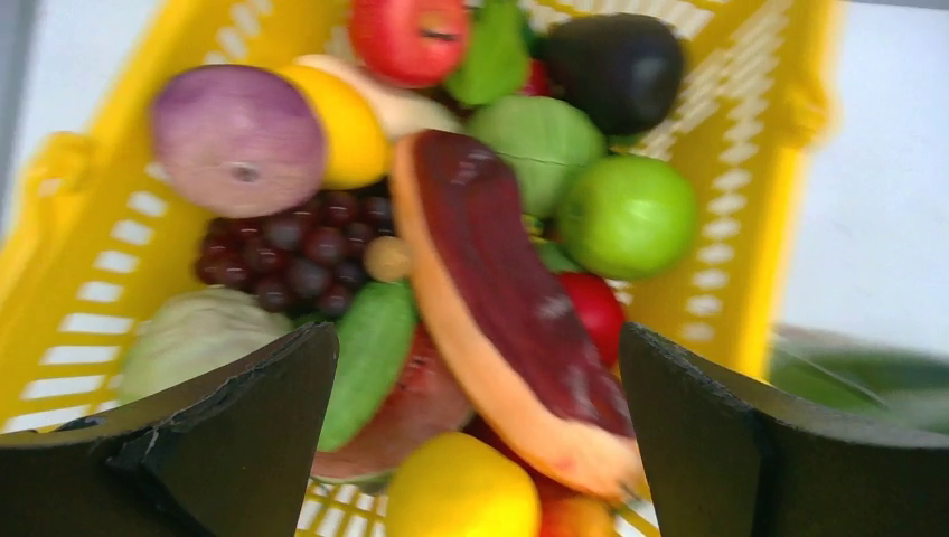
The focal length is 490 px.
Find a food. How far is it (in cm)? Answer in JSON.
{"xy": [627, 213], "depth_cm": 27.8}
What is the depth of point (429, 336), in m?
0.297
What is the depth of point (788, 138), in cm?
24.9
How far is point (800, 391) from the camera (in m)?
0.473
